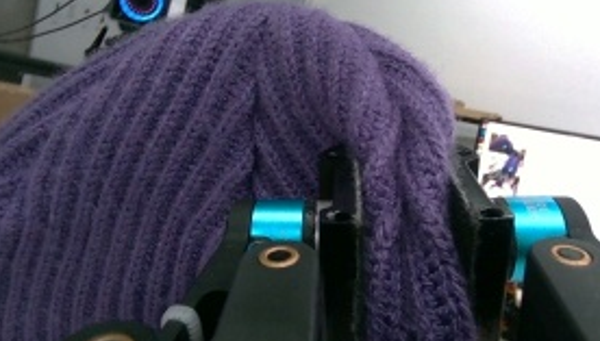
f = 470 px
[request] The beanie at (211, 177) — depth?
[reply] The camera is 4.3 in from the beanie at (211, 177).
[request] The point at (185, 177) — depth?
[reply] The camera is 4.3 in from the point at (185, 177).
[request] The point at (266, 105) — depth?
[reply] The camera is 4.3 in from the point at (266, 105).
